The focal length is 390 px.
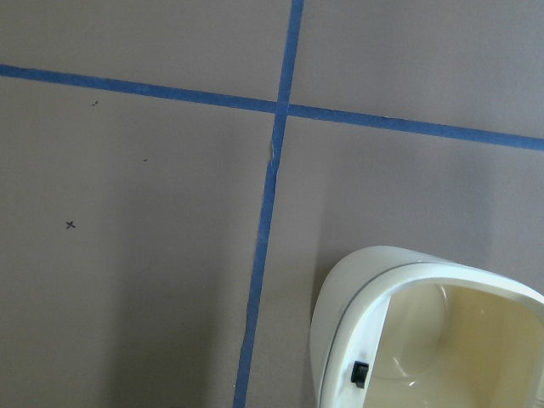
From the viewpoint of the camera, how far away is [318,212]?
1.111 feet

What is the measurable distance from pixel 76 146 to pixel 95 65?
0.235 feet

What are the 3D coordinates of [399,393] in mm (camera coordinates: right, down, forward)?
(108, 163, 337)

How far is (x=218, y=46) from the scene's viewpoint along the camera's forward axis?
337 mm

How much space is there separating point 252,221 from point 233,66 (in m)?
0.13

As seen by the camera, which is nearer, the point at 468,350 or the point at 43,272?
the point at 468,350

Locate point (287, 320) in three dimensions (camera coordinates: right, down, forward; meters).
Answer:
(0.013, 0.103, 0.341)

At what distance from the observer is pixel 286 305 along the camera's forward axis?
341 millimetres

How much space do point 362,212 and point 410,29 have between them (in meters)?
0.16

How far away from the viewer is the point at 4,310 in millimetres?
343

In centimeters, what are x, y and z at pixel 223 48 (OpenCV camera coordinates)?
(-4.2, -13.3, 33.7)

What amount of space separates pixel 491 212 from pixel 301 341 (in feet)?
0.65

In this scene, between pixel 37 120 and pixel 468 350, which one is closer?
pixel 468 350

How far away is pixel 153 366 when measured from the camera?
1.124ft

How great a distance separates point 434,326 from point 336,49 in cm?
25.2

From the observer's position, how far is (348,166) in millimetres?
338

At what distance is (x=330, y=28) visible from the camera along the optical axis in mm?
336

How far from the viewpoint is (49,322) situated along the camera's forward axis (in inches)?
13.50

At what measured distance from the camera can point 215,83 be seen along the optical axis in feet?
1.11

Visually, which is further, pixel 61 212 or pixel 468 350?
pixel 61 212

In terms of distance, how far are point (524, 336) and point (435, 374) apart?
103 millimetres
